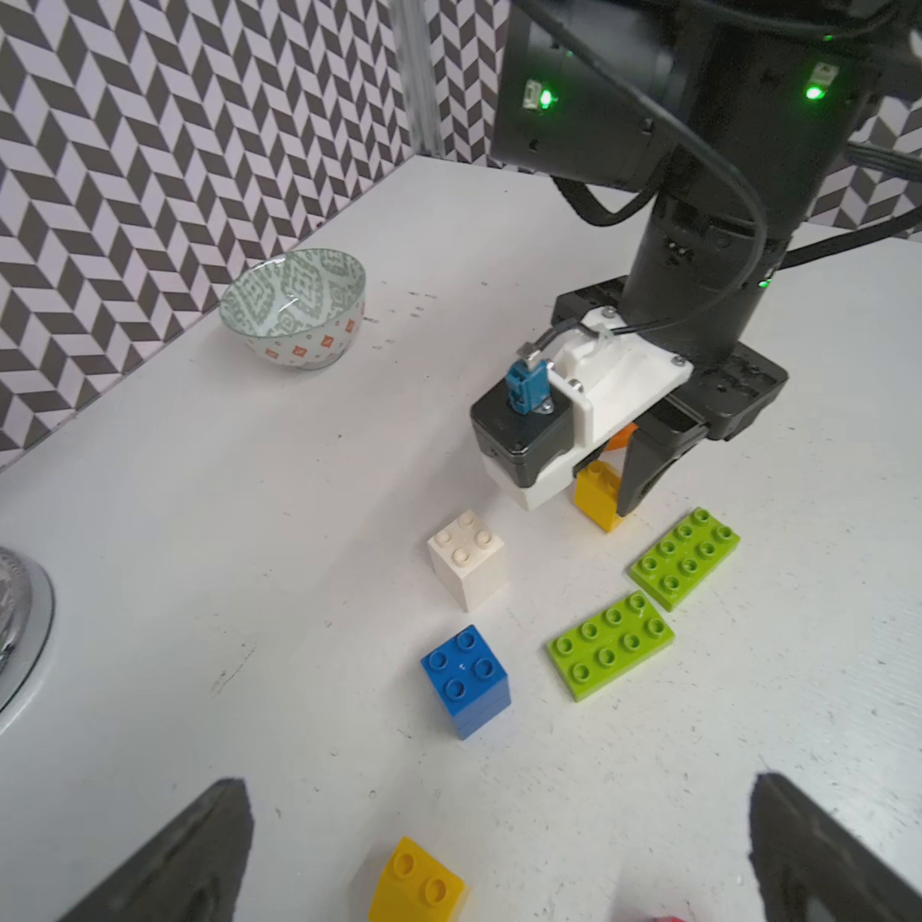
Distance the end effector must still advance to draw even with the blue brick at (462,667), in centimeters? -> 12.1
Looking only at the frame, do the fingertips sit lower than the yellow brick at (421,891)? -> no
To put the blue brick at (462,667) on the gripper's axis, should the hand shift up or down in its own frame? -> down
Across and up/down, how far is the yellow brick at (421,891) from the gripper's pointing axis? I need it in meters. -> left 0.020; down 0.144
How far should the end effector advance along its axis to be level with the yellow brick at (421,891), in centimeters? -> 5.7
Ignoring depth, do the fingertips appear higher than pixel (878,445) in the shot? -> no
